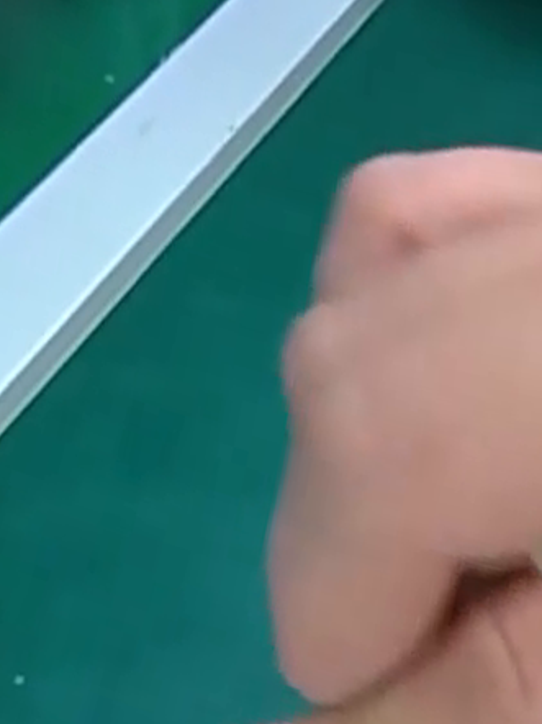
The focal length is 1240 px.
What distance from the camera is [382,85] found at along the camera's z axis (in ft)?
1.393

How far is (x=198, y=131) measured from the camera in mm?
383

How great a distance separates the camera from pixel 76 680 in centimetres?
27.0

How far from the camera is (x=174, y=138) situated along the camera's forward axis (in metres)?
0.381

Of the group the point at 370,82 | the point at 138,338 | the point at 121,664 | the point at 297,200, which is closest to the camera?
the point at 121,664

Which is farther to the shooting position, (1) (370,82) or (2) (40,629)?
(1) (370,82)

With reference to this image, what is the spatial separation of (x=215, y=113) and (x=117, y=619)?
0.576 ft

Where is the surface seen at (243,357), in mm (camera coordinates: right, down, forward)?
(-8, -1, 332)

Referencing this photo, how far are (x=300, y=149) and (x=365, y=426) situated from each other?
0.970ft

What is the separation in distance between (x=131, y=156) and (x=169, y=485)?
0.381 feet

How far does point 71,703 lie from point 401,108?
9.45 inches

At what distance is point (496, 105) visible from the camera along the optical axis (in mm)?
424

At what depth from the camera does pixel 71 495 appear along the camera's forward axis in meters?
0.302

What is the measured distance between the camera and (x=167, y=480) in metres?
0.307

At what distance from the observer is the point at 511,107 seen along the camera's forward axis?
1.385 feet

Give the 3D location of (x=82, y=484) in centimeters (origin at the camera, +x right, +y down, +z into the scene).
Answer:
(-4.6, 3.0, 30.4)

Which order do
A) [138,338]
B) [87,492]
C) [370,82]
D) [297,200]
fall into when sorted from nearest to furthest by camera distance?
[87,492] → [138,338] → [297,200] → [370,82]

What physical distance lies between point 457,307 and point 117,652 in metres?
0.177

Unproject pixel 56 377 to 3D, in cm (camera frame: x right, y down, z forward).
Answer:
(-5.6, 0.4, 32.1)

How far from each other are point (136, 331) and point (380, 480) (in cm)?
22.9

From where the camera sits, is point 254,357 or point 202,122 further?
point 202,122

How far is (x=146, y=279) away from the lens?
345 mm

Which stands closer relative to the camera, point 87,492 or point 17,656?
point 17,656
